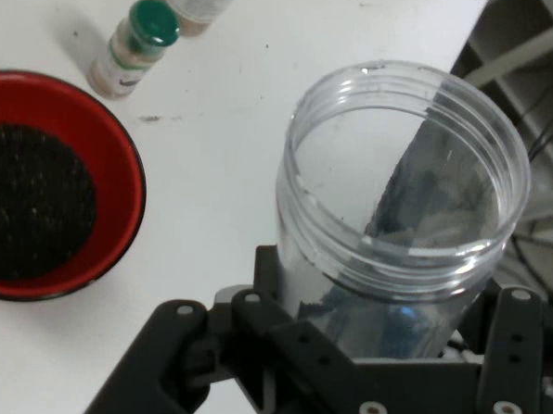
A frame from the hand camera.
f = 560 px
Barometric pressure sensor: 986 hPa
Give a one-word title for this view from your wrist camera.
Container
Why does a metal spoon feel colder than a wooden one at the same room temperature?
Metal conducts heat away from the skin faster than wood does.
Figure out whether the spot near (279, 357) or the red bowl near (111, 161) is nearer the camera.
The spot near (279, 357)
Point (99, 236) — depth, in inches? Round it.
16 inches
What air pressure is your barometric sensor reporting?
986 hPa
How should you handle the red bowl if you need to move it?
Keep it level and move it slowly so the dark contents don't spill.
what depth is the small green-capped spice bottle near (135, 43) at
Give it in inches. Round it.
16 inches
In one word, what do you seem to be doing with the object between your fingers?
Grasping
